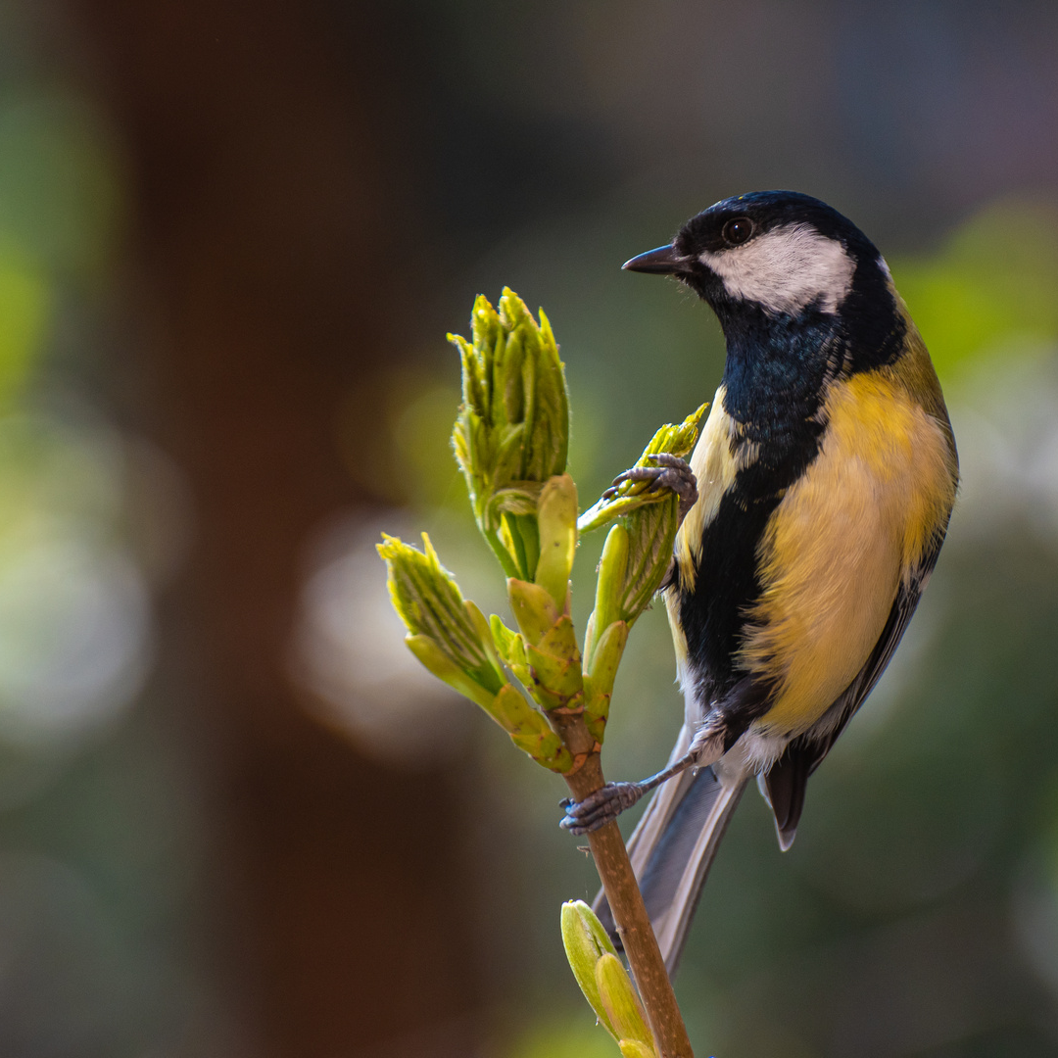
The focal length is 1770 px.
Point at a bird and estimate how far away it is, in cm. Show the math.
Pixel: (785, 527)
Edge pixels: (676, 965), (835, 210)
Apparent span = √((835 − 676)² + (965 − 210)²) = 772 px
Real span ≈ 12.3 cm
Depth = focal length × real span ÷ apparent span = 1770 × 12.3 ÷ 772 = 28.2 cm
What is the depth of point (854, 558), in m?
0.275
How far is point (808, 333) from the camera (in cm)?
27.7
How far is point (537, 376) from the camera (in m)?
0.174
